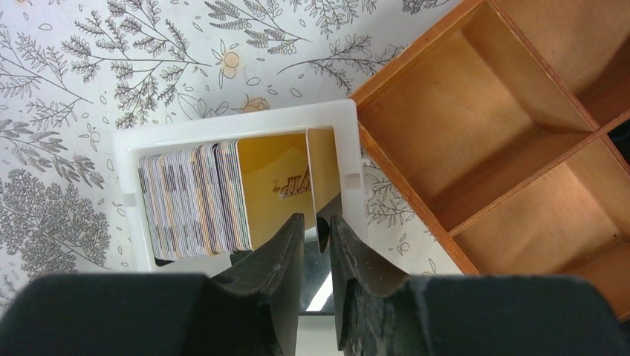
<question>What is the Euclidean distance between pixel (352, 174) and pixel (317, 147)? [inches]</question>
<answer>0.8 in</answer>
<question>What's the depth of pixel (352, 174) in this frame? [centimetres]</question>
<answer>Pixel (352, 174) sits about 14.7 cm away.</answer>
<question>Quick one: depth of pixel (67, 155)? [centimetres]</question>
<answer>Roughly 25.1 cm from the viewpoint.</answer>
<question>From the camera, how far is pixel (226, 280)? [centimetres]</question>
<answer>Depth: 7.4 cm.</answer>
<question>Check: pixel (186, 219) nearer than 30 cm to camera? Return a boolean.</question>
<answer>true</answer>
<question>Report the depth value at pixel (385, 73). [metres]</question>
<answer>I'd estimate 0.158 m.</answer>
